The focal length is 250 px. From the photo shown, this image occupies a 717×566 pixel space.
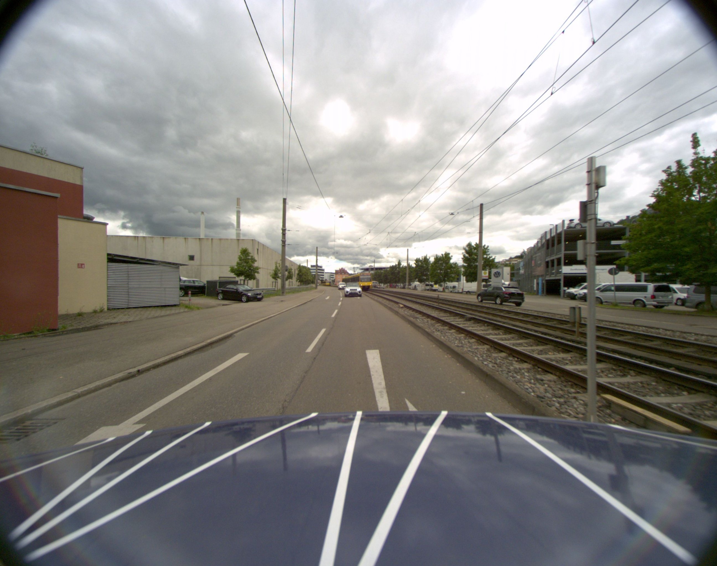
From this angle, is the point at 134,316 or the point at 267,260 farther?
the point at 267,260

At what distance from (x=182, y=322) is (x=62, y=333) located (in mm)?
3261

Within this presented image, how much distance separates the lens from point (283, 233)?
1126 inches

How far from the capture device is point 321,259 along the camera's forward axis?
2604 inches

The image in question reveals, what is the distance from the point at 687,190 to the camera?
13.7m

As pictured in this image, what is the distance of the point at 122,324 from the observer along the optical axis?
9.40 metres

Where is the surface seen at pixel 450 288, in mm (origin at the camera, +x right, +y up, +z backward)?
(18577, -493, -51664)

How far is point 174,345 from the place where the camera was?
6.99 meters

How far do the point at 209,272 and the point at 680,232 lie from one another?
4221 cm

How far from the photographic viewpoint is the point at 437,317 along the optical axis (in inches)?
469

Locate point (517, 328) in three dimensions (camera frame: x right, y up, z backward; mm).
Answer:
(5357, -1432, -8528)

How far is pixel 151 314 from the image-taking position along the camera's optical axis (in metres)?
11.5

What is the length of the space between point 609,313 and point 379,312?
48.2 ft

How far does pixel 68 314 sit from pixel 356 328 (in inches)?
451

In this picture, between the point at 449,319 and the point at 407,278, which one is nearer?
the point at 449,319

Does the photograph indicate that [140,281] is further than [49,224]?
Yes

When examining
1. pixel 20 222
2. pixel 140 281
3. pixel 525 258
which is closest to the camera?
pixel 20 222

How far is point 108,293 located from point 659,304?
34280 millimetres

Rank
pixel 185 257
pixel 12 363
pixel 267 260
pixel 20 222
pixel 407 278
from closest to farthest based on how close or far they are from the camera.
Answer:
pixel 12 363
pixel 20 222
pixel 185 257
pixel 267 260
pixel 407 278

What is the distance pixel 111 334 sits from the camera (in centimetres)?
786

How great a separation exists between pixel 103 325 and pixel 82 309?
2721 millimetres

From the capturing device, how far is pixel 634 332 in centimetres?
795

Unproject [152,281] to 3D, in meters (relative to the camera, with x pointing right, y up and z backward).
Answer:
(-10.26, 0.23, -12.43)
